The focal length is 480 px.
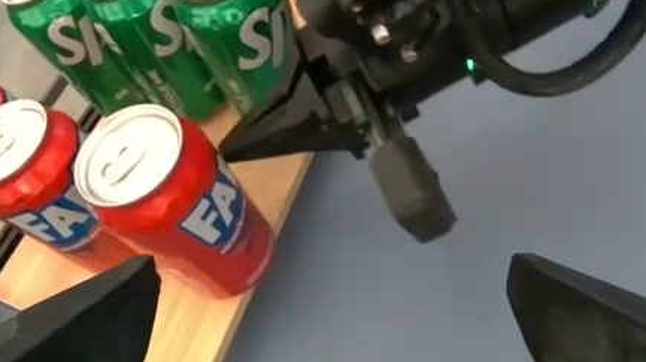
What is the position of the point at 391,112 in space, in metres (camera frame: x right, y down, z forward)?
(0.032, -0.032, 0.234)

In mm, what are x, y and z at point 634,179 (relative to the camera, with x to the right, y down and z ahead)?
(206, -1, 334)

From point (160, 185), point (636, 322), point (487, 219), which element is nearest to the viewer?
point (636, 322)

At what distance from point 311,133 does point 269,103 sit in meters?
0.03

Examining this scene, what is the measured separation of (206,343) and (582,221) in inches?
9.93

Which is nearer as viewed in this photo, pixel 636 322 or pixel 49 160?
pixel 636 322

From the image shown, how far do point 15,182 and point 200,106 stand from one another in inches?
5.71

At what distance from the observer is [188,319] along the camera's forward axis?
0.28m

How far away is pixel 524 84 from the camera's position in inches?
8.29

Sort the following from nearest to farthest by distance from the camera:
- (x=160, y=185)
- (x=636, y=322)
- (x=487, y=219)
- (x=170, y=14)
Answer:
(x=636, y=322)
(x=160, y=185)
(x=170, y=14)
(x=487, y=219)

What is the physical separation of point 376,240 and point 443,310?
0.221 feet

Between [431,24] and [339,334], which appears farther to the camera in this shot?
[339,334]

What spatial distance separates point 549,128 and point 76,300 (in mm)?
362

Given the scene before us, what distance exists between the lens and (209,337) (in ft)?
0.91

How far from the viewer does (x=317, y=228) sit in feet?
1.20

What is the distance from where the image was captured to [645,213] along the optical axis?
1.050 ft

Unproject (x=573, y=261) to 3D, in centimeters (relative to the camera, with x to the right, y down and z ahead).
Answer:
(15.7, 5.1, 31.3)

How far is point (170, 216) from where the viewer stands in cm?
20.3

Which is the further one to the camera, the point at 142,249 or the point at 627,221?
the point at 627,221

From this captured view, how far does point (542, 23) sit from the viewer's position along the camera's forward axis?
22.4 centimetres

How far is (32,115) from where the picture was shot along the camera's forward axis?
0.785 feet

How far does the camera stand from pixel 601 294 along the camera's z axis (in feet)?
0.28

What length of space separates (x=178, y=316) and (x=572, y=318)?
0.810 feet
